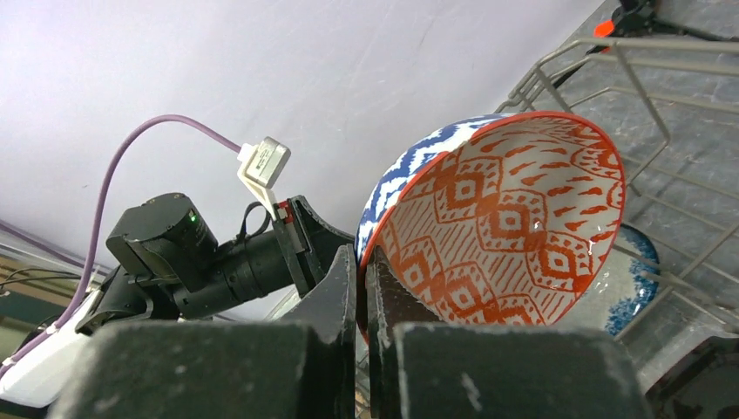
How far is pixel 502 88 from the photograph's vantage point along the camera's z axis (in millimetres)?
650

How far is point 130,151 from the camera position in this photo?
60.4 centimetres

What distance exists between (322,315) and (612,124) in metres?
0.469

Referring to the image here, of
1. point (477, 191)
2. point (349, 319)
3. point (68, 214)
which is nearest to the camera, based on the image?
point (349, 319)

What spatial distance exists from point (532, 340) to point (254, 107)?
2.053 feet

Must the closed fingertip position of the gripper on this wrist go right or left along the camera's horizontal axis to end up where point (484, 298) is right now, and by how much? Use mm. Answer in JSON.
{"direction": "right", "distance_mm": 60}

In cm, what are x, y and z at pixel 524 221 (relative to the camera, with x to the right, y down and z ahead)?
(7.6, 0.5, 18.3)

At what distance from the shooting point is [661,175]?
14.17 inches

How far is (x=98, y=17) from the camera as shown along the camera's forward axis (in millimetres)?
497

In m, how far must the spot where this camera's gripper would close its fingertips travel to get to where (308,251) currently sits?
0.194

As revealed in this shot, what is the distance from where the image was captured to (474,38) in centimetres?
59.7

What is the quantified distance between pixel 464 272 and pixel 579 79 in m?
0.435

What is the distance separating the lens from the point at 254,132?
0.623m

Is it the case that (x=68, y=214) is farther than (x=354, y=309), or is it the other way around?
(x=68, y=214)

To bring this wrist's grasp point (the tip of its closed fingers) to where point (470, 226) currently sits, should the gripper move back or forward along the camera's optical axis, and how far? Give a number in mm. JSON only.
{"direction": "forward", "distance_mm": 39}

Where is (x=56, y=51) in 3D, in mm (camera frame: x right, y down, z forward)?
(-425, -217, 510)

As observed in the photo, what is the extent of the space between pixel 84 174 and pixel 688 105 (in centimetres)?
82.1

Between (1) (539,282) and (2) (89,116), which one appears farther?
(2) (89,116)

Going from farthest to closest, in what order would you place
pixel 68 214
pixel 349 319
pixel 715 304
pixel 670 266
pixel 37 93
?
pixel 68 214 > pixel 37 93 > pixel 670 266 > pixel 715 304 > pixel 349 319

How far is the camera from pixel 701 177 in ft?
1.095

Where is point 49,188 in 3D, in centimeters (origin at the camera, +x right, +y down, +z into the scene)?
(-52.2, -3.7, 61.2)

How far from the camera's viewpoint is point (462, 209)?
7.25 inches

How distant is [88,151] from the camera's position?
23.31 inches

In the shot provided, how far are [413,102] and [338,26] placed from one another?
6.83 inches

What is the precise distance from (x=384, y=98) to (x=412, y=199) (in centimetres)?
49.5

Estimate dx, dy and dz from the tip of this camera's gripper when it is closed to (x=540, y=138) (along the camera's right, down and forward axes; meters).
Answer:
(0.072, -0.046, 0.003)

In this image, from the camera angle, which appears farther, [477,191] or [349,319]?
[477,191]
